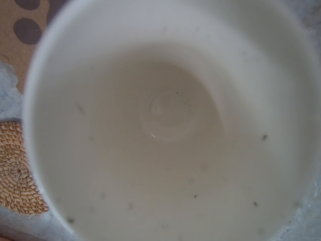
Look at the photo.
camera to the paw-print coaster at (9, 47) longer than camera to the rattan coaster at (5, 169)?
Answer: no
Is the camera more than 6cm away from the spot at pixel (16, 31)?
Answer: yes
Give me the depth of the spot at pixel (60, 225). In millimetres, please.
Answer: 171mm
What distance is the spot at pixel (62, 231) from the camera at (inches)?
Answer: 6.8in
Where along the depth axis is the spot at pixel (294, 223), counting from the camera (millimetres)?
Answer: 161mm
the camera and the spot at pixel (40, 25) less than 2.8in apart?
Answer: no
